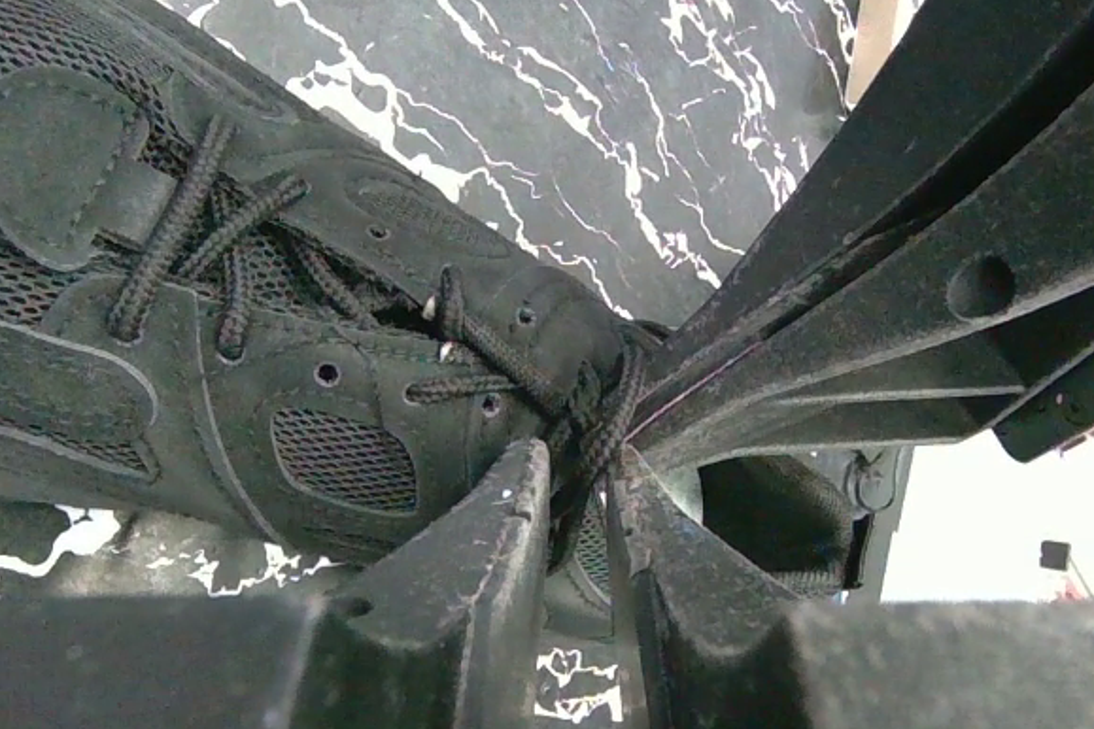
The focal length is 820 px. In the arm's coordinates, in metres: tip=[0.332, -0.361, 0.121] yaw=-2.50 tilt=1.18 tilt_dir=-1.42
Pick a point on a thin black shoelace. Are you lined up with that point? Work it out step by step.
Thin black shoelace: at (586, 414)
Where the gripper would land if lowered vertically: (284, 440)
Error right in the image ~ 0.004 m
Error up in the image ~ 0.007 m
Image right, in the arm's axes = (cos(yaw), sin(yaw)) = (cos(-2.50), sin(-2.50)) = (-0.801, -0.598)
Image up, in the arm's axes = (-sin(yaw), cos(yaw)) = (0.598, -0.801)
Move = error right * image right + error up * image up = 0.004 * (-0.801, -0.598) + 0.007 * (0.598, -0.801) = (0.001, -0.008) m
Goal = tip + move = (0.332, -0.361) + (0.001, -0.008) = (0.333, -0.369) m
Length of the move = sqrt(0.001**2 + (-0.008)**2) = 0.008 m
Lined up (within 0.02 m)? 0.008 < 0.02, so yes
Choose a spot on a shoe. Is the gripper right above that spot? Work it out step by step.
Shoe: at (157, 308)
Where the gripper would land if lowered vertically: (284, 440)
Error right in the image ~ -0.061 m
Error up in the image ~ 0.023 m
Image right, in the arm's axes = (cos(yaw), sin(yaw)) = (cos(-2.50), sin(-2.50)) = (-0.801, -0.598)
Image up, in the arm's axes = (-sin(yaw), cos(yaw)) = (0.598, -0.801)
Move = error right * image right + error up * image up = -0.061 * (-0.801, -0.598) + 0.023 * (0.598, -0.801) = (0.063, 0.018) m
Goal = tip + move = (0.332, -0.361) + (0.063, 0.018) = (0.395, -0.343) m
Length of the move = sqrt(0.063**2 + 0.018**2) = 0.066 m
Lined up (within 0.02 m)? 0.066 >= 0.02, so no
